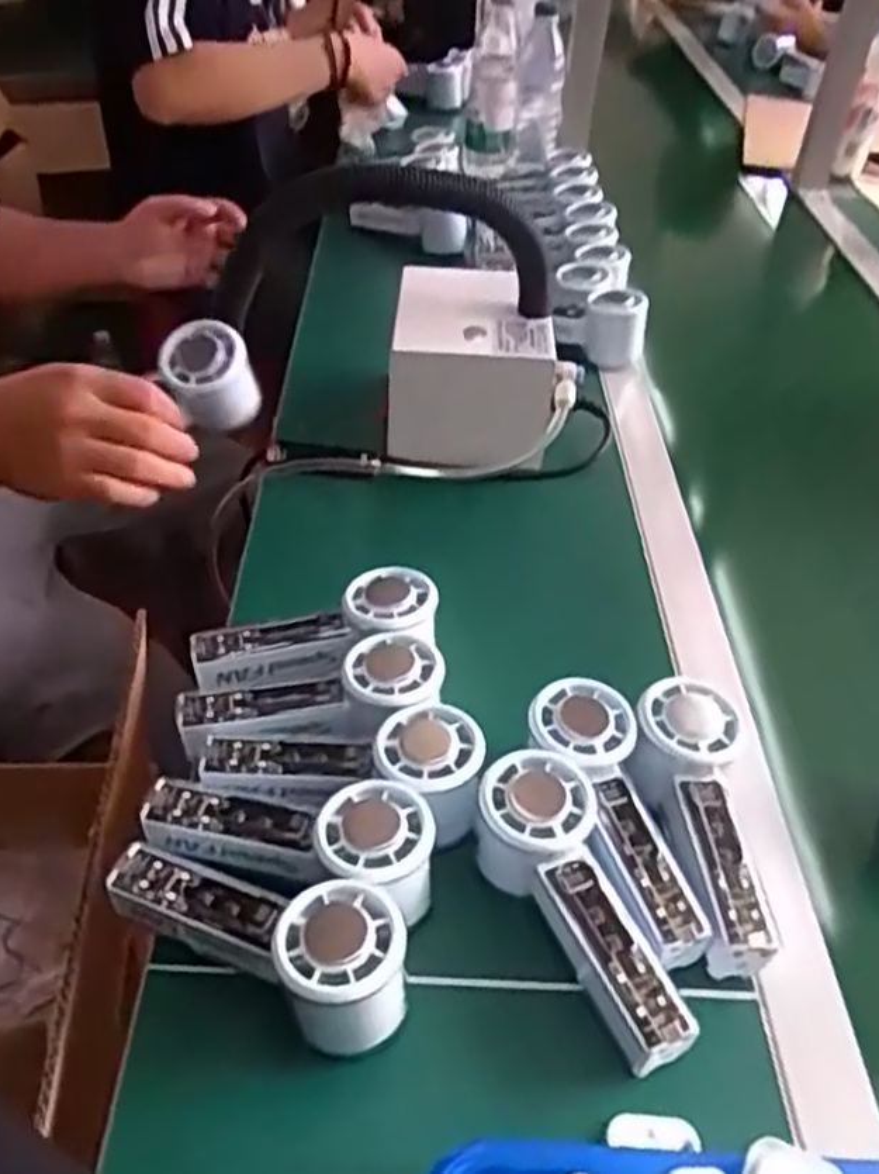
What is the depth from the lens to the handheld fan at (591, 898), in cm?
49.1
